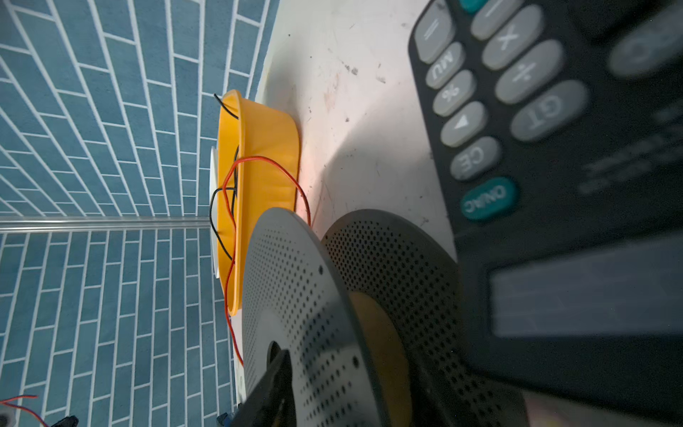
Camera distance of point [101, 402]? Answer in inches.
24.8 in
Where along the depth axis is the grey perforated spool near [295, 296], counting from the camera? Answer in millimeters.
106 mm
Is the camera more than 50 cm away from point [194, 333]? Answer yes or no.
Yes
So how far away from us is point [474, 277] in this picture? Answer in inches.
3.0 in
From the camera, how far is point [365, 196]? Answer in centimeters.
17.2 cm
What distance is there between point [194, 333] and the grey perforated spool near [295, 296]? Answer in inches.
34.7 in
